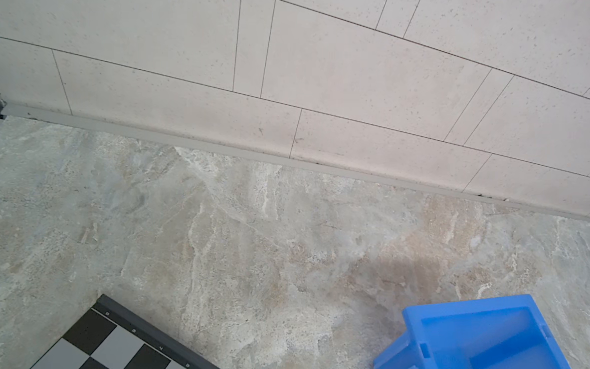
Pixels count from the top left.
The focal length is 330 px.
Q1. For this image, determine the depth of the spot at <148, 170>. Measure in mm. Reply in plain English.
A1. It's roughly 443 mm from the lens.

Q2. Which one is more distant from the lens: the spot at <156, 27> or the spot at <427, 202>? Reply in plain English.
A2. My answer is the spot at <427, 202>.

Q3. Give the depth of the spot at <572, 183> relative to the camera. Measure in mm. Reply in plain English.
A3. About 544 mm.

